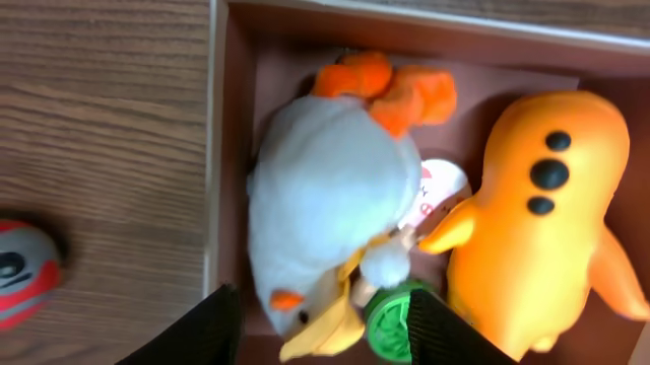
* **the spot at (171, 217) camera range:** 0.199 meters
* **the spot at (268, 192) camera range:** 0.133 meters
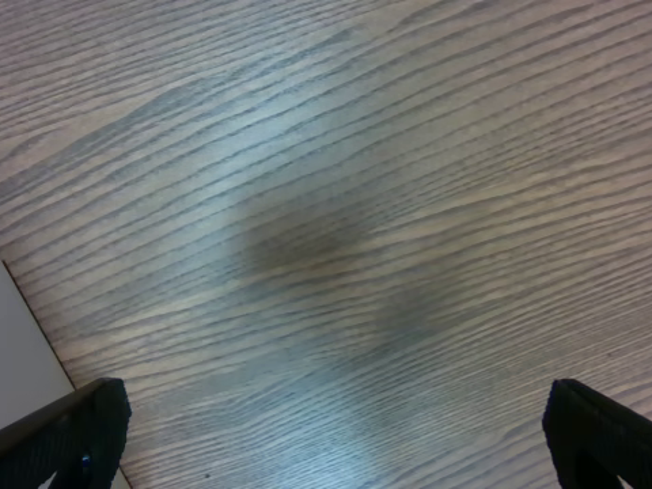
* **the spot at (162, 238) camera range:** 0.267 meters
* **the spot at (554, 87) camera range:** 0.271 meters
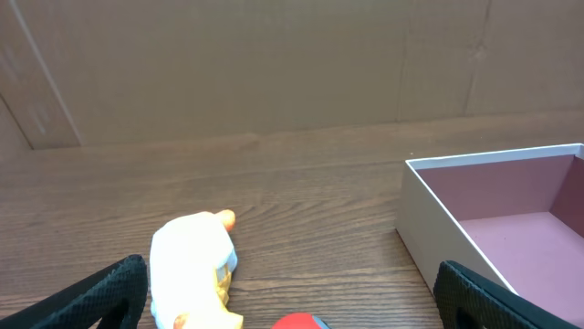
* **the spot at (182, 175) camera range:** 0.493 meters
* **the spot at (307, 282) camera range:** 0.292 meters
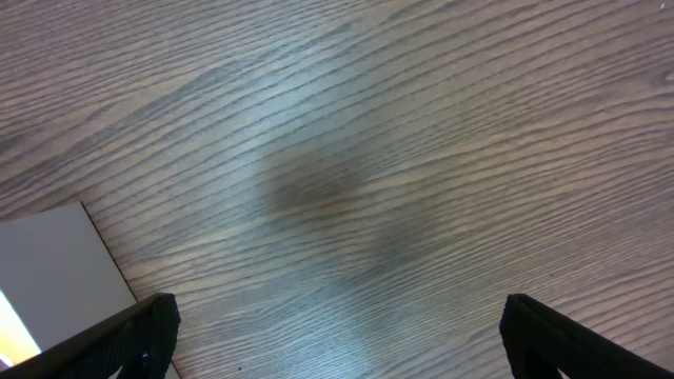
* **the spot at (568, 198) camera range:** 0.293 meters
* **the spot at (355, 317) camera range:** 0.292 meters
